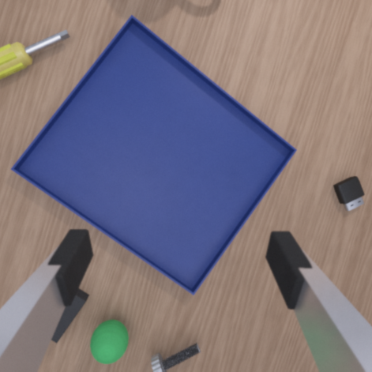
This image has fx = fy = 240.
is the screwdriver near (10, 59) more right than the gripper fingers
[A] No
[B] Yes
A
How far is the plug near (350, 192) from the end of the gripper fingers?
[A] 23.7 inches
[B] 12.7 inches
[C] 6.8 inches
B
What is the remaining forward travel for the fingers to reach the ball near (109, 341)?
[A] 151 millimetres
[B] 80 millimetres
B
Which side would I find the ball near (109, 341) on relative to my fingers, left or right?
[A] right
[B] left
B
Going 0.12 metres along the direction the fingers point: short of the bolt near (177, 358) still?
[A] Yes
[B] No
B
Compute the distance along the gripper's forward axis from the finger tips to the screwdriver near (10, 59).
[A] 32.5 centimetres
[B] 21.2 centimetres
B
